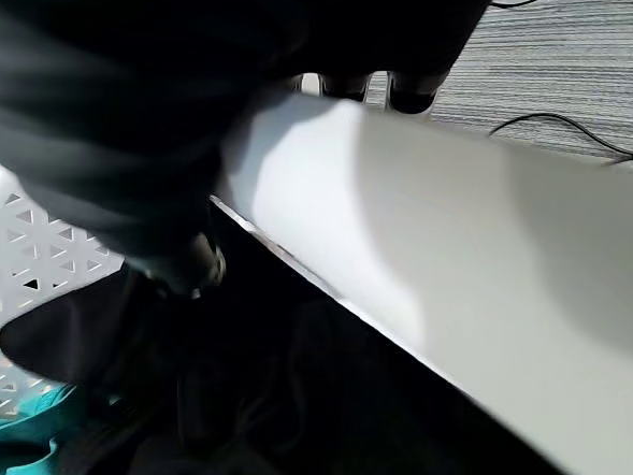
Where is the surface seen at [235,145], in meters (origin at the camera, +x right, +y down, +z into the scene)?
(-0.015, -0.017, 0.063)

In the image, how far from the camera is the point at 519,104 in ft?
2.255

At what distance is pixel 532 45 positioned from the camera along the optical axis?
2.285ft

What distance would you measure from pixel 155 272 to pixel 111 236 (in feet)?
0.104

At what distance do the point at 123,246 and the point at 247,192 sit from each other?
0.027m

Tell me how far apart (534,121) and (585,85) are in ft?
0.305

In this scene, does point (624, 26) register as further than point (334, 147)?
Yes

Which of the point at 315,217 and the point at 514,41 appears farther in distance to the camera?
the point at 514,41

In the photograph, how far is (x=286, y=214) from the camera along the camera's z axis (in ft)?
0.193

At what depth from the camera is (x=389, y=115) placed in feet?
0.165

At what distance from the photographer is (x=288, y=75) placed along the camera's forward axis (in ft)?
0.205

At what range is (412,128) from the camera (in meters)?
0.049

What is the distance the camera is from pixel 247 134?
0.061m

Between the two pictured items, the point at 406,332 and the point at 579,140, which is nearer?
the point at 406,332

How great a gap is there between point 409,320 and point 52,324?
156 millimetres

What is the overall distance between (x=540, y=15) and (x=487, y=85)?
0.153 metres

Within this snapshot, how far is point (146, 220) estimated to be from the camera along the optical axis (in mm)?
67

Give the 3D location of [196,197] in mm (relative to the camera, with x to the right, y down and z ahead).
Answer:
(-25, -8, 70)

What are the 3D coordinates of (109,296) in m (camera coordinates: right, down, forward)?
(-0.090, 0.025, 0.144)

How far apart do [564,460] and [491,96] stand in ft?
2.686

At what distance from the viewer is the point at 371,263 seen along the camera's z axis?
51mm
